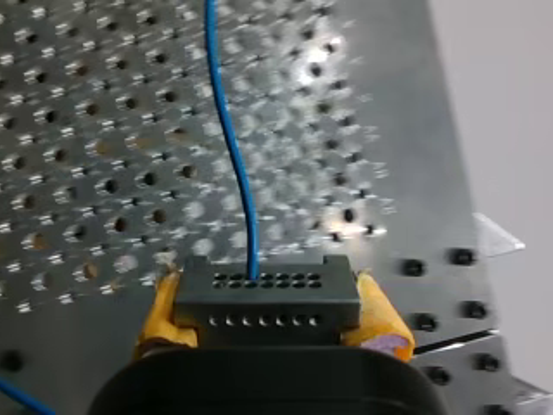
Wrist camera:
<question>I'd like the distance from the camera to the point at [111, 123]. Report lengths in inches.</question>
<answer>10.3 inches</answer>
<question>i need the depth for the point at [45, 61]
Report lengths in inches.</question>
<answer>10.1 inches</answer>
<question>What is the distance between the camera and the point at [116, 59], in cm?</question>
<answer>26.2 centimetres</answer>
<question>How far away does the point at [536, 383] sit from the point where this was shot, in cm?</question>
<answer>32.9 centimetres</answer>
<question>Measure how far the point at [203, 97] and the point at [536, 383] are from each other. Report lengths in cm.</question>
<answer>26.7 centimetres</answer>
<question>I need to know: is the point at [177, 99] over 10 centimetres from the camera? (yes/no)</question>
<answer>yes</answer>
